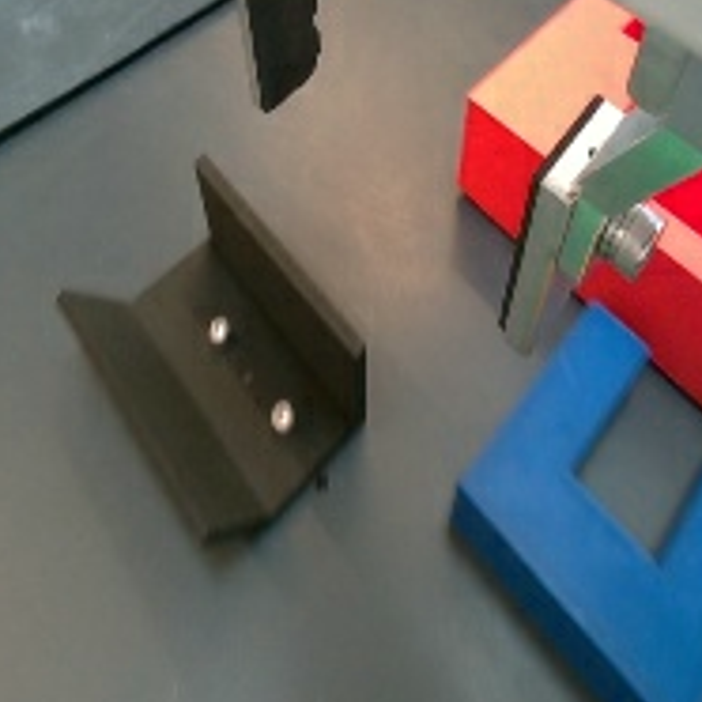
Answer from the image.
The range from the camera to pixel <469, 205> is 0.341 m.
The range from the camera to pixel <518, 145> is 0.292 m.
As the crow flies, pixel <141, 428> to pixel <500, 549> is 0.148 m.
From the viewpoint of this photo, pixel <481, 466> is 0.239 m away.
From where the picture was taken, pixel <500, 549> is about 0.235 m away.
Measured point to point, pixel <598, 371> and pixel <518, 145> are 0.095 m apart.
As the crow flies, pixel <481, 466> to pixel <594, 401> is 0.056 m.
